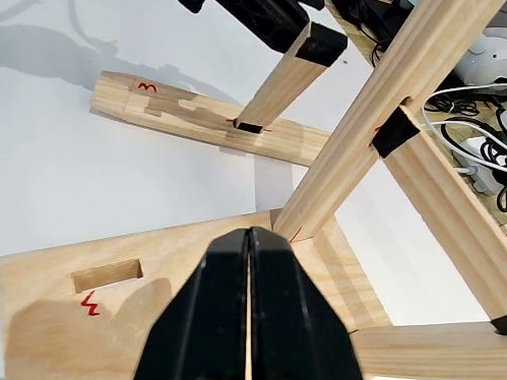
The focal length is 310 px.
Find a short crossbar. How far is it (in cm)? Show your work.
Location: (280, 81)
Opposite edges: (273, 68), (303, 90)
Apparent size = sqrt((303 - 273)**2 + (90 - 68)**2) = 37 px
Real size ~ 2.8 cm
Distance from the camera = focal length * real size / apparent size = 310 * 2.8 / 37 = 23.5 cm
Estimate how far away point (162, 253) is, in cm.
19.4
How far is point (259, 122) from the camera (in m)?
0.272
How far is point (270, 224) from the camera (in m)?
0.236
